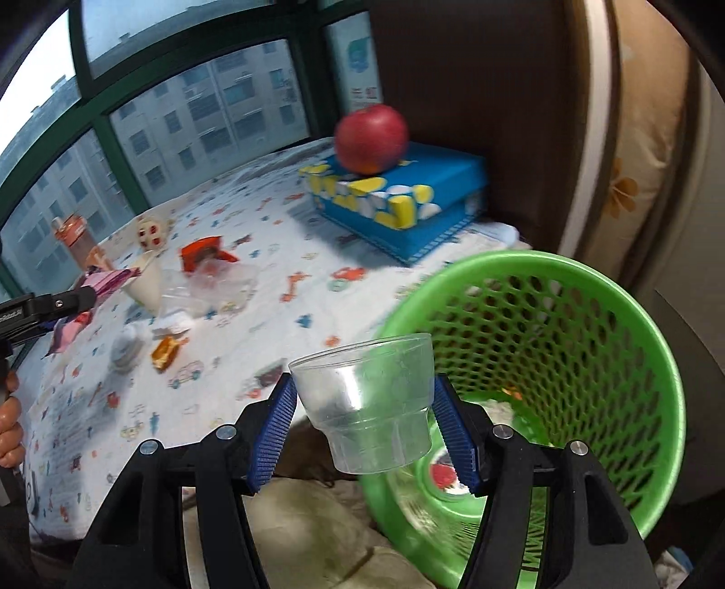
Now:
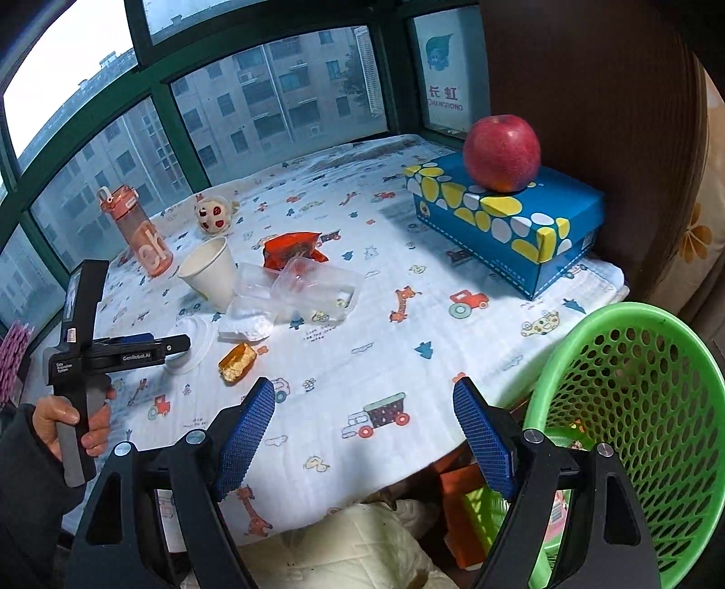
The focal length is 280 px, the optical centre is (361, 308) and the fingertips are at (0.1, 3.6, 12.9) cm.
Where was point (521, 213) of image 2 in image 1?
[382, 188]
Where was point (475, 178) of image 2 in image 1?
[345, 167]
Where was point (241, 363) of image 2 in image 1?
[167, 353]
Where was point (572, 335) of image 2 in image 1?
[425, 286]
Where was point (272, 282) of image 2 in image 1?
[189, 283]
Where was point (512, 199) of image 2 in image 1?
[379, 178]
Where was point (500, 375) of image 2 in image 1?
[366, 333]
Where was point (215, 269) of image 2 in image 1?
[144, 278]
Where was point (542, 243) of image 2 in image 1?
[397, 210]
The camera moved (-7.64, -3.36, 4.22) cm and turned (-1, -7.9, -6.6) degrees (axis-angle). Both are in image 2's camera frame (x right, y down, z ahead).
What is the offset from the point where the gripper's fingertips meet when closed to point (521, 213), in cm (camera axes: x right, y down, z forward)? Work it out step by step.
Same point in image 1: (382, 188)
Lens distortion: too large to triangulate
Estimated depth ~ 21.6 cm
Right of the camera ~ 14.7 cm
Down from the camera ~ -8.8 cm
Offset = (right, down, depth) - fingertips = (14.7, -8.8, 21.6) - (0.1, 3.6, 12.9) = (14.6, -12.4, 8.7) cm
Would the fingertips close on that exact spot? no
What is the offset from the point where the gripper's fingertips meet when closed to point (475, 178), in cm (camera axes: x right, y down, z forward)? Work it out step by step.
Same point in image 1: (345, 167)
Lens distortion: too large to triangulate
Estimated depth ~ 25.1 cm
Right of the camera ~ 11.8 cm
Down from the camera ~ -13.5 cm
Offset = (right, down, depth) - fingertips = (11.8, -13.5, 25.1) - (0.1, 3.6, 12.9) = (11.7, -17.1, 12.2) cm
Would the fingertips close on that exact spot? no
